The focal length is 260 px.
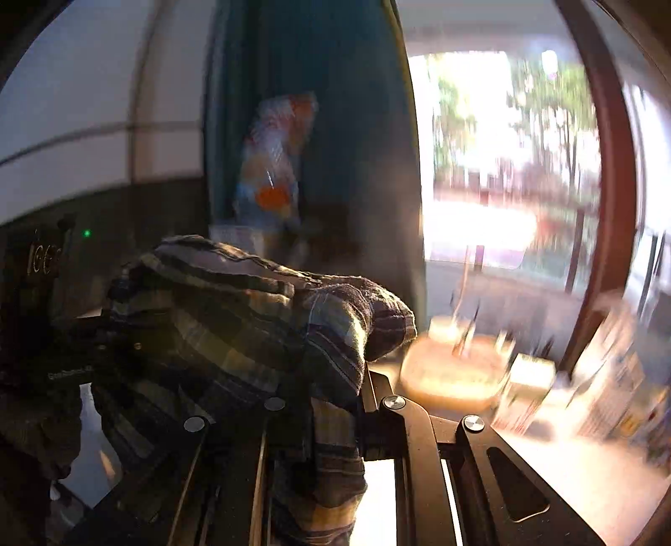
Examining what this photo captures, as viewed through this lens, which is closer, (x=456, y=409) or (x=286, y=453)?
(x=286, y=453)

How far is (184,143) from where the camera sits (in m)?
0.47

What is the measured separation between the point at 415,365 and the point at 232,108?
27.17 inches

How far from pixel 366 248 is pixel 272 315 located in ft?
1.17

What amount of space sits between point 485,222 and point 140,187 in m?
0.63

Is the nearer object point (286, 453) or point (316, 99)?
point (286, 453)

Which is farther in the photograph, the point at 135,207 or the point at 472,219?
the point at 135,207

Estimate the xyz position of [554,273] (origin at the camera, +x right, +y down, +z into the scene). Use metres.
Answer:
(0.422, -0.028, 0.357)

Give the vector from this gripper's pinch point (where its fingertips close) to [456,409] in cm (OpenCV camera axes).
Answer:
(18.9, 14.8, 20.3)

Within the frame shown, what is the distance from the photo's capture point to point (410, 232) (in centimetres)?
39.1

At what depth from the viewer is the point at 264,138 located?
501mm

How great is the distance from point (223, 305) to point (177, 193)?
1.766 ft

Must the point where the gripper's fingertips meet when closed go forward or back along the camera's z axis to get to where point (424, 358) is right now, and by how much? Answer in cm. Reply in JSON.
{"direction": "forward", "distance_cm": 25.4}

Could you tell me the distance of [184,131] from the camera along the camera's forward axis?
18.21 inches

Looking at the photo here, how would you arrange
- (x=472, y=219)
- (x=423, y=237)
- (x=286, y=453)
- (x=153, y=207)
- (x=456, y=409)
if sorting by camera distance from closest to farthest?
(x=286, y=453)
(x=472, y=219)
(x=456, y=409)
(x=423, y=237)
(x=153, y=207)

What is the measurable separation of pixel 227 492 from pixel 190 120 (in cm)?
70.0

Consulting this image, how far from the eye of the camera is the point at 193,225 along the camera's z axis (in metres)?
0.55

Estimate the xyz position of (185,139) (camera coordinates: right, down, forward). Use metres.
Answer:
(-0.354, -0.357, 0.473)

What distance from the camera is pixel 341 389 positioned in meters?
0.09

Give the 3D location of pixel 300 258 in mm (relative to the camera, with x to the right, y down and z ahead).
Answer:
(-60, -55, 475)

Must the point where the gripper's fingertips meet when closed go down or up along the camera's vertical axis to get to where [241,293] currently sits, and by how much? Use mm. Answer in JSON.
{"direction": "up", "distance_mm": 34}

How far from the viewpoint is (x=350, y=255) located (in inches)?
18.70

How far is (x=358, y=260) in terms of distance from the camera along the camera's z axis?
467 millimetres

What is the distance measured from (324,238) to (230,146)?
34.5 cm

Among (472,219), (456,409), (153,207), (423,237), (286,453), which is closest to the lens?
(286,453)

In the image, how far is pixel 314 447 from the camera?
67 millimetres

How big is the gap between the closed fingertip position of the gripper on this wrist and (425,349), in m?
0.32
